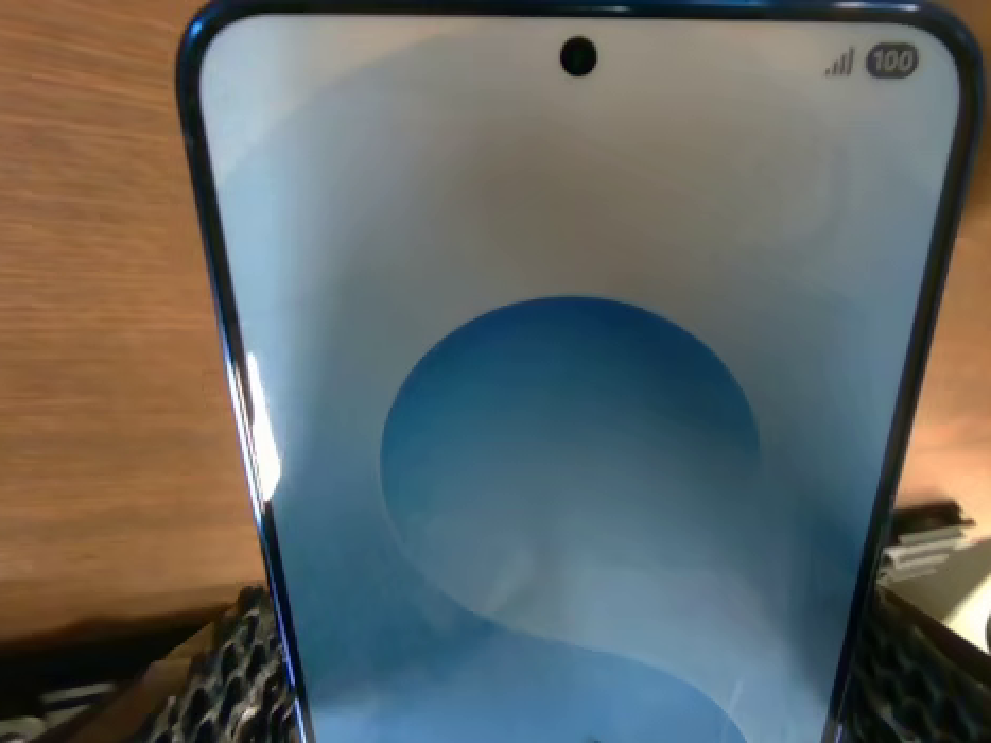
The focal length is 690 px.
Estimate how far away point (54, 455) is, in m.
0.21
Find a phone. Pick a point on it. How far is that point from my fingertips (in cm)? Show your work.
Where the fingertips would meet: pixel (569, 627), depth ~ 9.5 cm
Phone: pixel (578, 215), depth ~ 6.9 cm
Ahead = object depth - fingertip depth = 6.9 - 9.5 = -2.6 cm
Right of the fingertips ~ 0.1 cm
Down from the fingertips ~ -5.1 cm
Straight-line distance = sqrt(ahead**2 + right**2 + down**2) = sqrt((-2.6)**2 + 0.1**2 + (-5.1)**2) = 5.7 cm
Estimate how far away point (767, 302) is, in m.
0.07
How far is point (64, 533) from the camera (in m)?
0.23
